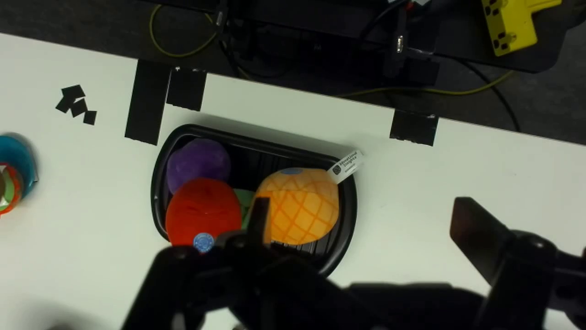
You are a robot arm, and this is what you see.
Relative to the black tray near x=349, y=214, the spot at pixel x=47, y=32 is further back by 940 millimeters.
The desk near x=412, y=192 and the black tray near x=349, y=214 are 82 millimeters apart.
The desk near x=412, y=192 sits 399 millimeters from the camera.
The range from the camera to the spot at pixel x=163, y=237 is 429 millimeters.
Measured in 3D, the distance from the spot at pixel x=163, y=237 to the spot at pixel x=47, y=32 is 1353 millimeters.
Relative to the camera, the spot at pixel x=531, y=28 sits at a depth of 395 millimeters.
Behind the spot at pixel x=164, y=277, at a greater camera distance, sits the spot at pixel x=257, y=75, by 1046 millimeters.
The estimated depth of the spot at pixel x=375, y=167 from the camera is 404 millimeters.
